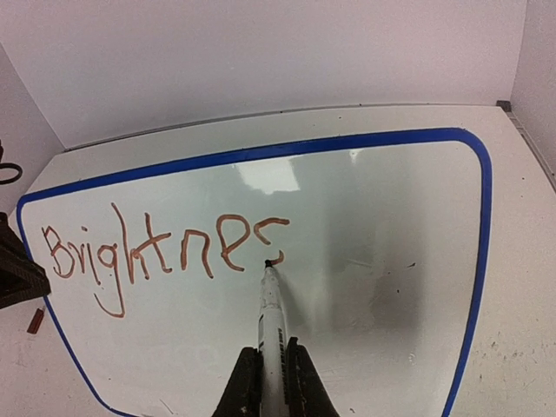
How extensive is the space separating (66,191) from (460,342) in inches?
9.89

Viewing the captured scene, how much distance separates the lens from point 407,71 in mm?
454

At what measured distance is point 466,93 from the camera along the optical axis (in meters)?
0.45

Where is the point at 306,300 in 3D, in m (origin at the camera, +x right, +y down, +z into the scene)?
(0.017, 0.046, 0.145)

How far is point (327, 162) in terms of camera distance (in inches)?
4.82

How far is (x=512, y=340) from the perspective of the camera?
0.641 feet

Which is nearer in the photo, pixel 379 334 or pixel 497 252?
pixel 379 334

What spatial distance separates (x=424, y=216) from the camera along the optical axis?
0.12 metres

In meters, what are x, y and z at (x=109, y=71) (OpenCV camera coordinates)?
(-0.365, -0.308, 0.559)

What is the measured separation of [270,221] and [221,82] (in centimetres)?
49.3

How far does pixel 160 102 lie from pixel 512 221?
26.60 inches

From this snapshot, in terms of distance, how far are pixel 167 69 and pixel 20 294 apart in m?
0.51

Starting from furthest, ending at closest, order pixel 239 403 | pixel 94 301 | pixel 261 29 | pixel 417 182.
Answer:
pixel 261 29 > pixel 94 301 > pixel 417 182 > pixel 239 403

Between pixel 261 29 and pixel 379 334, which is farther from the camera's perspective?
pixel 261 29

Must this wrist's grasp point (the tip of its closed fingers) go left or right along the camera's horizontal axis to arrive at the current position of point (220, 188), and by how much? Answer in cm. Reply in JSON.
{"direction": "left", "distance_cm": 2.5}

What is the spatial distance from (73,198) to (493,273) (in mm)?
364

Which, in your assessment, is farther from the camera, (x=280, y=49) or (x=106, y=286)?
(x=280, y=49)

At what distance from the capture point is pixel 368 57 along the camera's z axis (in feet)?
1.49

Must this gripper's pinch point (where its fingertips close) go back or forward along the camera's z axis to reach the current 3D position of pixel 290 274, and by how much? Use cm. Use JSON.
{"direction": "forward", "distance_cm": 4.7}

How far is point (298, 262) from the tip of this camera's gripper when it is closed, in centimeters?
5.3

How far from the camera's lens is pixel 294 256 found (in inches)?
5.43

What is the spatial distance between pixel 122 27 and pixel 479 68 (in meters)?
0.68

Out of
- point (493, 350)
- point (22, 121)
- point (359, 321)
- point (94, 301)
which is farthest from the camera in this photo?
point (22, 121)

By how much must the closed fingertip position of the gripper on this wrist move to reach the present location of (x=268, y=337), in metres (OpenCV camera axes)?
(-0.003, -0.007, 0.001)

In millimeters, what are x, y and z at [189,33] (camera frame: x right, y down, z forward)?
(-151, -323, 475)

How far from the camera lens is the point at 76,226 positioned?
15.3 cm

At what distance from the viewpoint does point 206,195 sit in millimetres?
133
